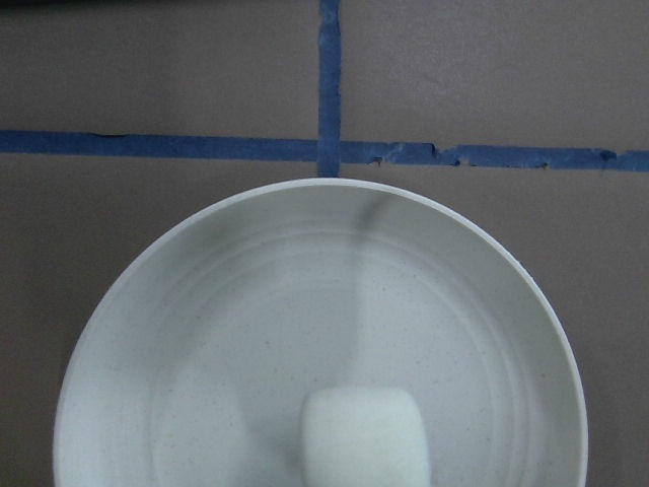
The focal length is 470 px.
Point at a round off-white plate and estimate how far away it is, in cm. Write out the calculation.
Location: (203, 335)
Edge pixels: (82, 332), (564, 332)
Span in pixels = 564 - 82 = 482 px
Actual span: about 19.0 cm
Distance from the camera = focal length * actual span / span in pixels = 470 * 19.0 / 482 = 18.5 cm
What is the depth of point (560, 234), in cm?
21.5
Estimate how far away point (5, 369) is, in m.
0.202
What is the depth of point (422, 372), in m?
0.206
